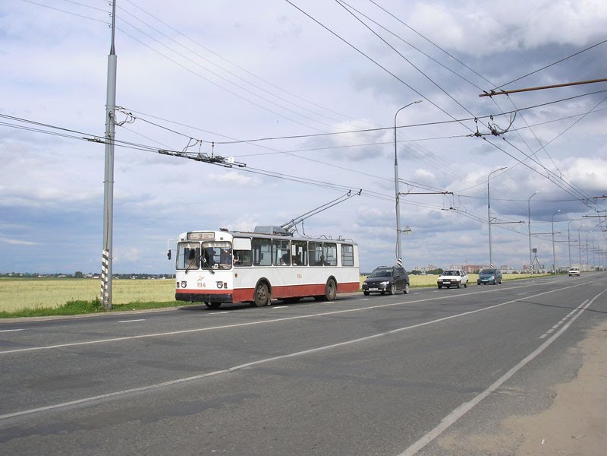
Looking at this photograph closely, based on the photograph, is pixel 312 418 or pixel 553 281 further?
pixel 553 281

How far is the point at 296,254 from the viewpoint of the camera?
25.3 m

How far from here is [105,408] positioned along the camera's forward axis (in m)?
6.26

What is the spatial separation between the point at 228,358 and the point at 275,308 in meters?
13.0

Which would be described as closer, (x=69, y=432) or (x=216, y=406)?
(x=69, y=432)

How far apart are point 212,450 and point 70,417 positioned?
1.89 metres

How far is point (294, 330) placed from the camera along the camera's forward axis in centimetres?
1415

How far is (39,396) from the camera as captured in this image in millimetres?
6762

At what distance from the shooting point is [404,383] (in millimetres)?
7895

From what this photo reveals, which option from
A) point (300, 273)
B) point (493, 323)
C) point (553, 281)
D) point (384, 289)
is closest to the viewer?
point (493, 323)

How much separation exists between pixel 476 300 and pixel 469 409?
22.4 metres

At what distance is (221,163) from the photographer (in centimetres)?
2302

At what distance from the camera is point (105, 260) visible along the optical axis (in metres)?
21.8

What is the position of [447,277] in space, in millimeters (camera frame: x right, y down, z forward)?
(12148, 4135, 47438)

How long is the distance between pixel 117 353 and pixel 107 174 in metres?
13.5

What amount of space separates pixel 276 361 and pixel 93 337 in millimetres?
4918

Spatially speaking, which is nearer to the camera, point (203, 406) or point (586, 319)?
point (203, 406)

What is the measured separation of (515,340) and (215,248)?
40.2 feet

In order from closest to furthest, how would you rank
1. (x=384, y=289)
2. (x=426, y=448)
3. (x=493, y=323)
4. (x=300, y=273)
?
(x=426, y=448) < (x=493, y=323) < (x=300, y=273) < (x=384, y=289)

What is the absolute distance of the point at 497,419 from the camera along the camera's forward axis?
6117 millimetres

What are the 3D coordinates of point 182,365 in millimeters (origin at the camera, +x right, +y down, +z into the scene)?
(-1930, 2196, 8953)

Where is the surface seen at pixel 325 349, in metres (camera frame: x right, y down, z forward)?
(0.44, 2.37, 10.98)

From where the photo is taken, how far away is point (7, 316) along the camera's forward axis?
18.7 m
